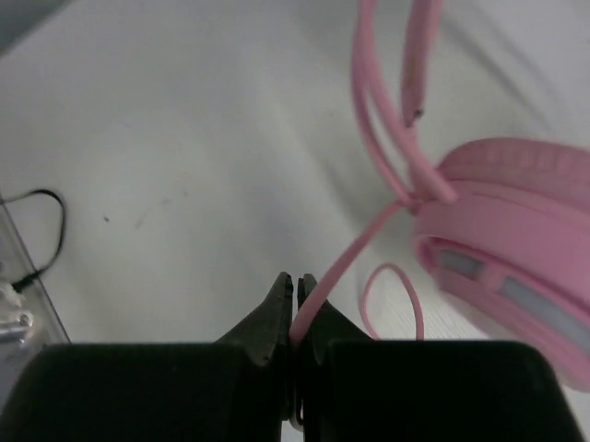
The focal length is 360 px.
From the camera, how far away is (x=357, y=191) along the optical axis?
0.314 meters

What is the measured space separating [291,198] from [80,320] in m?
0.230

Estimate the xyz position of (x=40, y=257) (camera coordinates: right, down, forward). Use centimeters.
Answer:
(-25.6, 3.4, 35.4)

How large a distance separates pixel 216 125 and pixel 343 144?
122 mm

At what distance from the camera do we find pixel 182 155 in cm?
34.5

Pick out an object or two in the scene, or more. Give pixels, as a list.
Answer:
- headphones [516,221]
- pink cable [346,253]

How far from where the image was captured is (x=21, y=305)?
1.092 feet

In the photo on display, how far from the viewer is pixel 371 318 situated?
11.74 inches

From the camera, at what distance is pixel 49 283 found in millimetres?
349

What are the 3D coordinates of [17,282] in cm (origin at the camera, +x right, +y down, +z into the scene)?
(-26.7, 5.6, 34.0)

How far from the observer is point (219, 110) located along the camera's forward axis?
344 millimetres

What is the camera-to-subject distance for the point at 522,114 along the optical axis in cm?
30.0

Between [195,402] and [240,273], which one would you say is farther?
[240,273]

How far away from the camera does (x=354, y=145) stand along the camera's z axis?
319 mm

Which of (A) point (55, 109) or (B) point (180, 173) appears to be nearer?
(B) point (180, 173)

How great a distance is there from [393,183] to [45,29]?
40.6cm

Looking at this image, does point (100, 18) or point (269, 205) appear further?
point (100, 18)

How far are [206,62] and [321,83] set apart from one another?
4.59 inches
